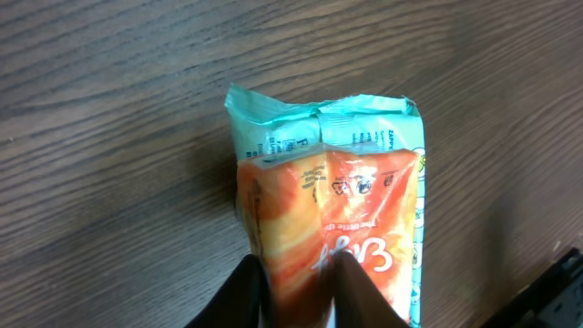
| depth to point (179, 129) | 18.6 cm. |
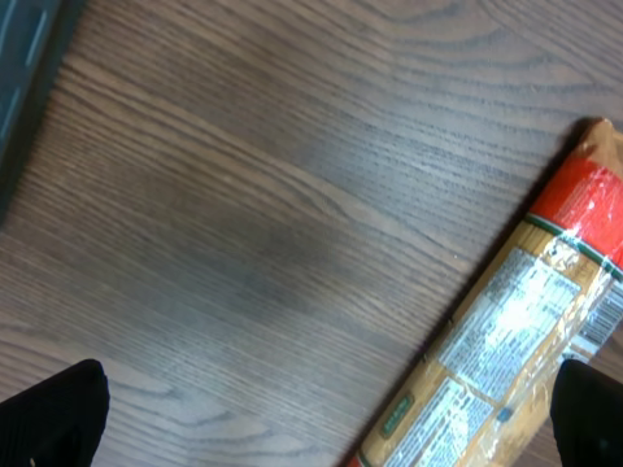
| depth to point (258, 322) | 26.6 cm. |
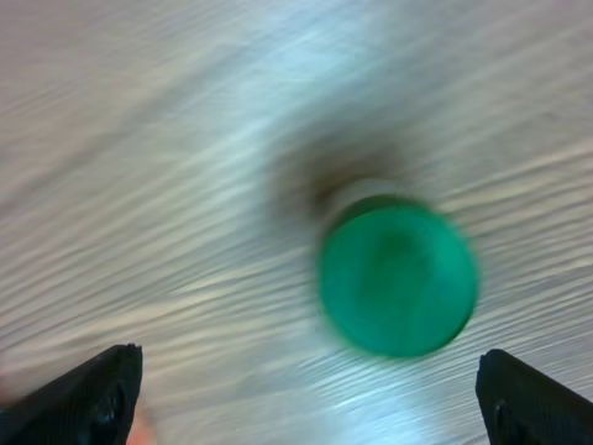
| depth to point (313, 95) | 22.2 cm. |
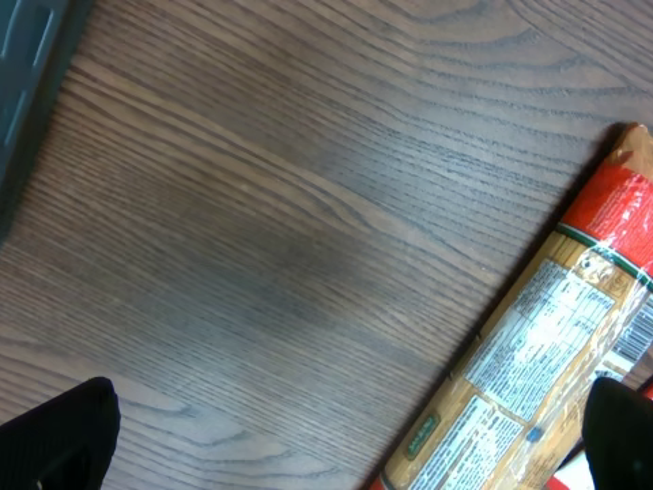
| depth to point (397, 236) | 25.3 cm. |
